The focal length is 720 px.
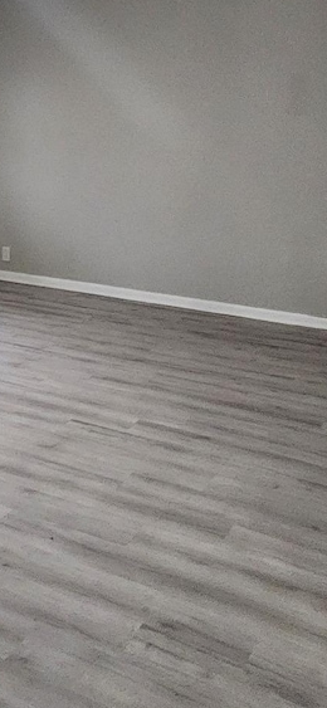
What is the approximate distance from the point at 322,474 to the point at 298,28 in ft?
9.27

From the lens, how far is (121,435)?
3.22 m

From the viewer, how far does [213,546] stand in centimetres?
251

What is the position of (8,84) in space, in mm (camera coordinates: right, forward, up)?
(-1200, 5226, 2096)

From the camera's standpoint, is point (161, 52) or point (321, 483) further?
point (161, 52)

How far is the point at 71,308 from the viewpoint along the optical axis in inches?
199

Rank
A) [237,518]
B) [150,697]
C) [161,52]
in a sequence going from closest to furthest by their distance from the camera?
[150,697] < [237,518] < [161,52]

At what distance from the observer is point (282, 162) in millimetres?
4578

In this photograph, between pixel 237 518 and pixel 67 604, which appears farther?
pixel 237 518

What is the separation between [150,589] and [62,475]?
0.72 m

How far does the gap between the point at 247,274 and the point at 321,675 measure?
3.20 metres

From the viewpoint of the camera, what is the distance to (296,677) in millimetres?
2019

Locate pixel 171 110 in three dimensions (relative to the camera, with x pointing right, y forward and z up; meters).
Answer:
(0.06, 4.77, 1.70)

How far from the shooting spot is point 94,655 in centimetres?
203

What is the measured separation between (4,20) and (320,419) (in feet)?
12.4

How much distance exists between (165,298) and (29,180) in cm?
142

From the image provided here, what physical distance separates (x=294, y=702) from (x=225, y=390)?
193cm

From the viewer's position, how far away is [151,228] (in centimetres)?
509

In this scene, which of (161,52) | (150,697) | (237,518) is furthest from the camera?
(161,52)

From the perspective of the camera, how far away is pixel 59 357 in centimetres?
410

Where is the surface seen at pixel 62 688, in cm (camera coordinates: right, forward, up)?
(-26, 192, -81)

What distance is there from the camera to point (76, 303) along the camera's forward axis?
17.0 ft

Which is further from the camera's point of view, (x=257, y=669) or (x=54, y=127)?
(x=54, y=127)
